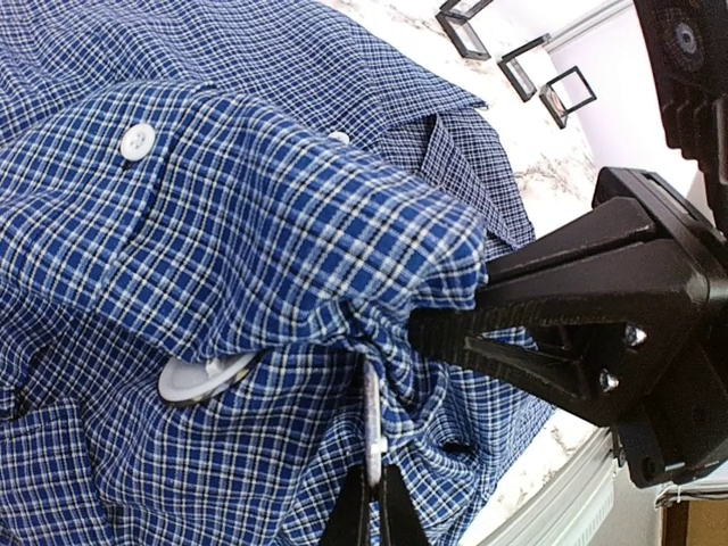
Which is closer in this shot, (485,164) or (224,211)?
(224,211)

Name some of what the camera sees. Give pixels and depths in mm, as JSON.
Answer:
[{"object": "brooch", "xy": [372, 412], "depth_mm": 95}]

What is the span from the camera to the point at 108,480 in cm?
11.0

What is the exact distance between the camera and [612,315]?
7.8cm

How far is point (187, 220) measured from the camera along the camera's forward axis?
0.332 ft

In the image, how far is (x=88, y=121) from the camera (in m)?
0.092

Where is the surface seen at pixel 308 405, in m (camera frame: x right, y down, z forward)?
(-0.020, 0.041, 0.118)

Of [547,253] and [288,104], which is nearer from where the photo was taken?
[547,253]

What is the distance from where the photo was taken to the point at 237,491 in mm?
112

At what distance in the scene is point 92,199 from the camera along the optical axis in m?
0.090

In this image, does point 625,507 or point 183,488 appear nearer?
point 183,488

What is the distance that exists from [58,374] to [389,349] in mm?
136

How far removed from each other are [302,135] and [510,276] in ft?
0.220

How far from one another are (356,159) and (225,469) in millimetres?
105

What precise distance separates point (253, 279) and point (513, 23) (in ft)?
2.609

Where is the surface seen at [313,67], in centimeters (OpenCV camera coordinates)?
(-3.8, -13.7, 22.0)

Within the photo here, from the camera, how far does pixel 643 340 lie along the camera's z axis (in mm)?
78

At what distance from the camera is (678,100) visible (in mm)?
61
